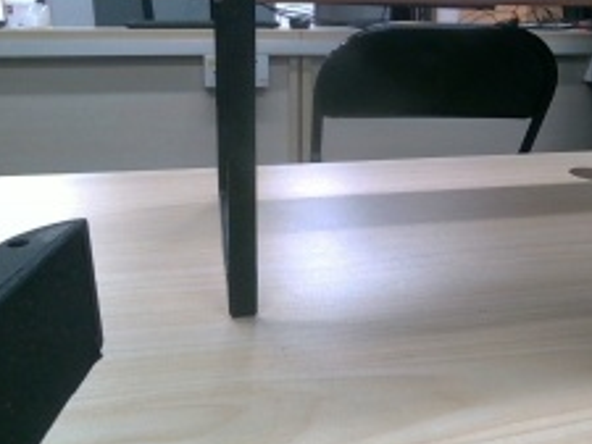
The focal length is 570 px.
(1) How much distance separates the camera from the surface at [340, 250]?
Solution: approximately 0.34 m
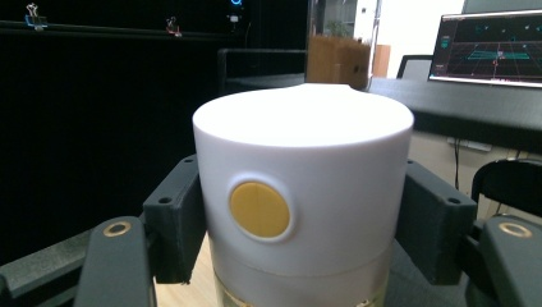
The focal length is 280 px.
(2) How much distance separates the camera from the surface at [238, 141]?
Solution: approximately 0.06 m
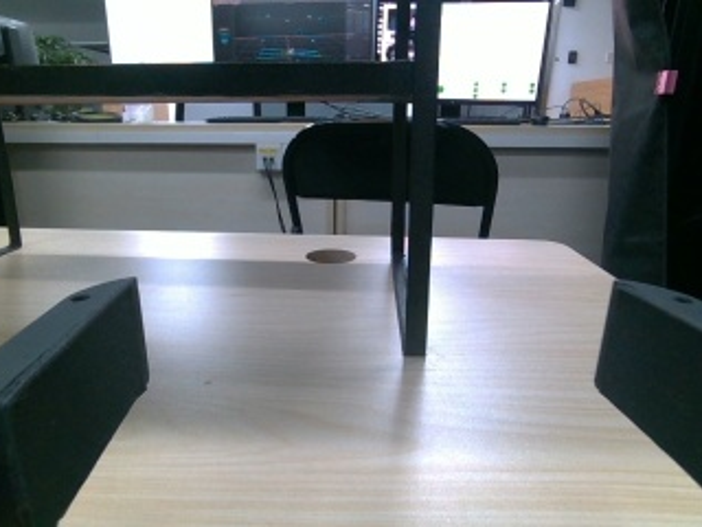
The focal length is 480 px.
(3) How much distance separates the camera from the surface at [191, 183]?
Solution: approximately 1.56 m
